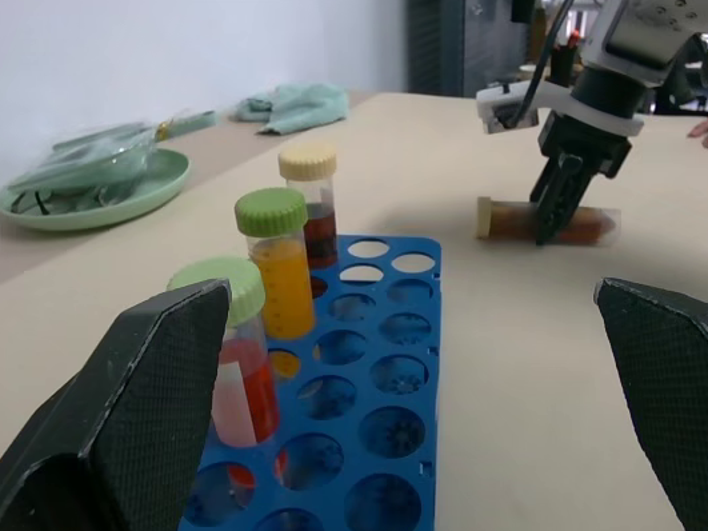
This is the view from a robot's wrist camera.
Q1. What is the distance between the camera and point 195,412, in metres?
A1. ~0.08 metres

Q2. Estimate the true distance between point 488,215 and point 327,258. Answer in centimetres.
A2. ~16 centimetres

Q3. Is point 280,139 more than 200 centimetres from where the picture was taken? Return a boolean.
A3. False

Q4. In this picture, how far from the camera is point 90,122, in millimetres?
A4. ~686 millimetres

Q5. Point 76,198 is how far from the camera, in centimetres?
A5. ~54 centimetres

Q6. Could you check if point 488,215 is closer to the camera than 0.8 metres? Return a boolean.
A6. True

